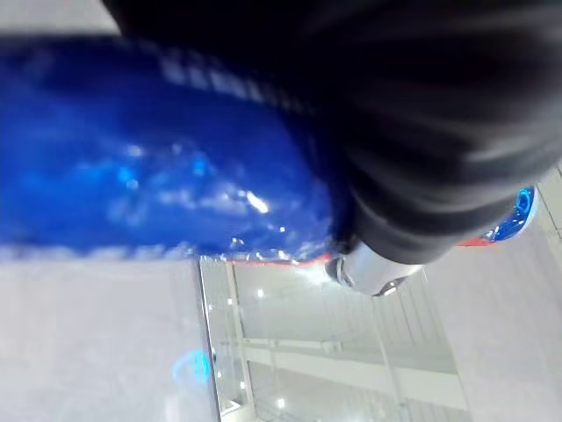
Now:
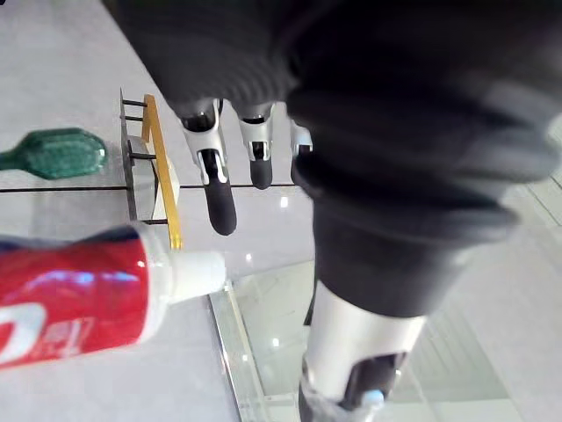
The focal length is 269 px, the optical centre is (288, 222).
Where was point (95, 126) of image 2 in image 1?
hidden
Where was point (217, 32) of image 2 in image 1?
moved
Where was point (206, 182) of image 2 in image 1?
moved
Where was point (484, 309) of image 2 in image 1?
[463, 296]
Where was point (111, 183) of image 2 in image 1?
hidden
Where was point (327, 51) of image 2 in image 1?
on the gripper
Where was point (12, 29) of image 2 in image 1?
out of view
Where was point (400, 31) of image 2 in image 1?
on the gripper
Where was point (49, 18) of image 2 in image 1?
out of view
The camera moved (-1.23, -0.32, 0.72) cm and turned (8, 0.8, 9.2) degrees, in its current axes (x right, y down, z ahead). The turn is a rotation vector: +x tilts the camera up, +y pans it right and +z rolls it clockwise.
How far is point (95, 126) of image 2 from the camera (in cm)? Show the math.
Same point in image 1: hidden, so can't triangulate
Depth by eye: about 48.1 cm
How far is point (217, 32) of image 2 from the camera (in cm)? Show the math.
Same point in image 1: it moved, so can't triangulate
Depth by eye: about 6.4 cm
